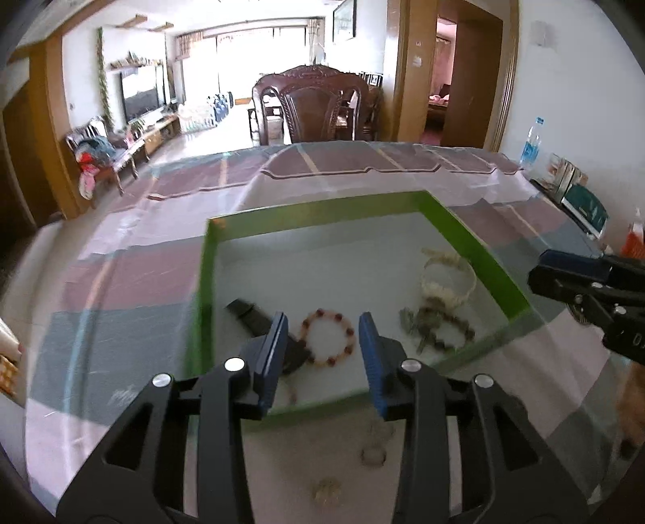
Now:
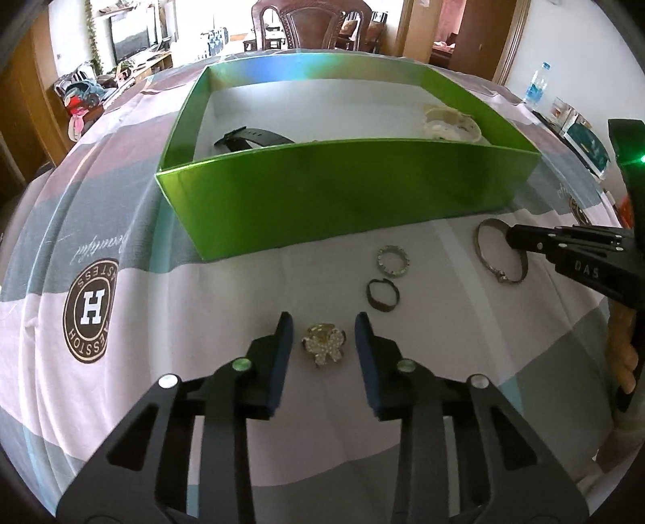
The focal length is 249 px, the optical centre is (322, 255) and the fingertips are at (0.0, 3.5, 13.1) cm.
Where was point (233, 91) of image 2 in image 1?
[238, 241]
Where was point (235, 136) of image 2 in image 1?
[249, 316]
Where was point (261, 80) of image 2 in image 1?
[264, 231]
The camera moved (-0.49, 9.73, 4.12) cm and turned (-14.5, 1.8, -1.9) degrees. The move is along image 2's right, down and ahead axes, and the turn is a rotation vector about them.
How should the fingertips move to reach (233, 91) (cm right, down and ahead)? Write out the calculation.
In image 1: (238, 241)
Lens distortion: too large to triangulate
Depth ≈ 22.2 cm
Right of the camera ≈ -10.0 cm
Down from the camera ≈ -18.6 cm
Offset = (right, down, depth) - fingertips = (-10.0, -18.6, 22.2) - (0.0, 3.5, 13.1) = (-10.0, -22.1, 9.1) cm
Is that point where the fingertips would close? no
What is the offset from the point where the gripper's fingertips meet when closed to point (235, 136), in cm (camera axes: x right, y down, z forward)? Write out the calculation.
In image 1: (249, 316)
Lens distortion: too large to triangulate
Depth ≈ 17.5 cm
Right of the camera ≈ -7.0 cm
Down from the camera ≈ -9.6 cm
Offset = (right, down, depth) - fingertips = (-7.0, -9.6, 17.5) - (0.0, 3.5, 13.1) = (-7.0, -13.1, 4.4) cm
Is that point where the fingertips would close? no
